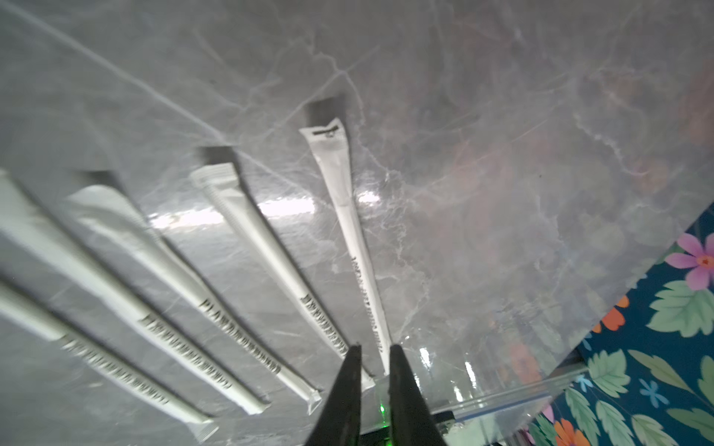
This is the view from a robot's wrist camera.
Let me know the depth of the spot at (216, 400). (in cm) roughly 20.2 centimeters
Now determine: the spot at (633, 202) or the spot at (327, 113), which is farther from the camera? the spot at (633, 202)
please estimate depth for the spot at (261, 70)
(in cm) roughly 8.2 centimeters
More than 30 centimeters between the camera and the spot at (307, 361)? no
Checking: how far is the spot at (307, 361) from the spot at (633, 202), in cm? roughly 25.5 centimeters
How far is the spot at (216, 400) to the spot at (261, 70), in cm? roughly 23.6 centimeters
Give me the difference in range between the spot at (350, 338) and the spot at (150, 277), the first being farther. (in cm) roughly 7.2 centimeters
Length of the straight line joining the spot at (150, 277) and the spot at (327, 113), in cm? roughly 11.3 centimeters
